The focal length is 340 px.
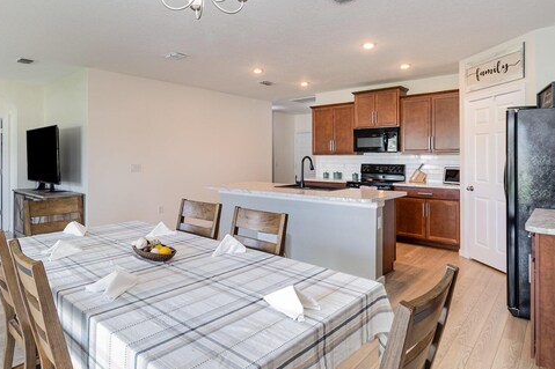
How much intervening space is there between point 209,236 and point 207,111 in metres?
4.22

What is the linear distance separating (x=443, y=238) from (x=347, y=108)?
2638 millimetres

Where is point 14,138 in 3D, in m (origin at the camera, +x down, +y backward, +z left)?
(-0.80, -5.50, 4.57)

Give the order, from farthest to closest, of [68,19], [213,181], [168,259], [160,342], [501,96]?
[213,181]
[501,96]
[68,19]
[168,259]
[160,342]

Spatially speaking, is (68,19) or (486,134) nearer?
(68,19)

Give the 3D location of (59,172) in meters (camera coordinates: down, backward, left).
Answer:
(-0.17, -4.73, 3.20)

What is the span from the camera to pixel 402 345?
784 millimetres

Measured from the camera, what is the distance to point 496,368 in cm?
231

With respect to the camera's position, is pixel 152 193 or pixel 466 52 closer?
pixel 466 52

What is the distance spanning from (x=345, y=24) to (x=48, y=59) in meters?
3.69

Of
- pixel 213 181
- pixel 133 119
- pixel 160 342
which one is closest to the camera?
pixel 160 342

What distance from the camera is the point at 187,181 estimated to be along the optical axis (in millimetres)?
5869

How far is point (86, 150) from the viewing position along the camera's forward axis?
178 inches

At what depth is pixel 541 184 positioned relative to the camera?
275 cm

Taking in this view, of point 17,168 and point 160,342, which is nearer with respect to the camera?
point 160,342

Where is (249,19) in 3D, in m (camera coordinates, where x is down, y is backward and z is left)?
(-1.51, -3.04, 0.26)

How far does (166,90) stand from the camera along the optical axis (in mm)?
5476

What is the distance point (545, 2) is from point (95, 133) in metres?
5.09

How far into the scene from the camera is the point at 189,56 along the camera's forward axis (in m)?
4.07

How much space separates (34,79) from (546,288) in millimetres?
6716

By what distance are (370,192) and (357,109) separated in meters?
2.82

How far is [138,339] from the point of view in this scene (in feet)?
3.19

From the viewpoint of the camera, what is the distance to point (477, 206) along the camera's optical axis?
14.6ft
